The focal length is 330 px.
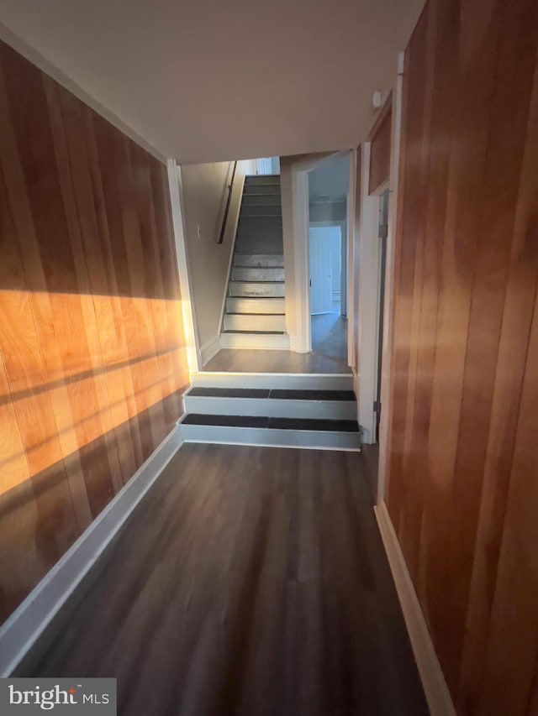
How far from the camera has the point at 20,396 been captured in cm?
131

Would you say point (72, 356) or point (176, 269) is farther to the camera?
point (176, 269)

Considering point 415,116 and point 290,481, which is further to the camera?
point 290,481

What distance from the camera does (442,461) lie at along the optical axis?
1.02 metres

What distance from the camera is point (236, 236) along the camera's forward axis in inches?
199

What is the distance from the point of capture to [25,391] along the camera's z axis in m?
1.33

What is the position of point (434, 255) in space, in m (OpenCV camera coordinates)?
(0.54, -0.33, 1.08)

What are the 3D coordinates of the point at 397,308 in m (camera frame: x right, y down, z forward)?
(0.60, -0.23, 1.54)

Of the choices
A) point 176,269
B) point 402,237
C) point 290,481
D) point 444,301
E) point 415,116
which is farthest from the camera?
point 176,269

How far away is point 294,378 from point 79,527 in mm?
1925

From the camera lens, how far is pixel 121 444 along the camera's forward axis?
2002 mm

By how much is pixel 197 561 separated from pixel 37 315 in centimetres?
139

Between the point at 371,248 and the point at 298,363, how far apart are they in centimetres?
140

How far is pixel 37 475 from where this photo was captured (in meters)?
1.39

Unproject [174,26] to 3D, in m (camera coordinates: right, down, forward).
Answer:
(-0.35, -1.24, 1.23)

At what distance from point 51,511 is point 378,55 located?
8.13 feet

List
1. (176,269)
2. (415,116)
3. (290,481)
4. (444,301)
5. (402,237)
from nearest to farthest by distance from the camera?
(444,301)
(415,116)
(402,237)
(290,481)
(176,269)

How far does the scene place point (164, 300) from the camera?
260 cm

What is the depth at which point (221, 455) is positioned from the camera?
8.61ft

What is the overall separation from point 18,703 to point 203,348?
2663mm

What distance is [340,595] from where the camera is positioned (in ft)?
4.82

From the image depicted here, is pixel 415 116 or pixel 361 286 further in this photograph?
pixel 361 286

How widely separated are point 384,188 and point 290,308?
1.98 metres
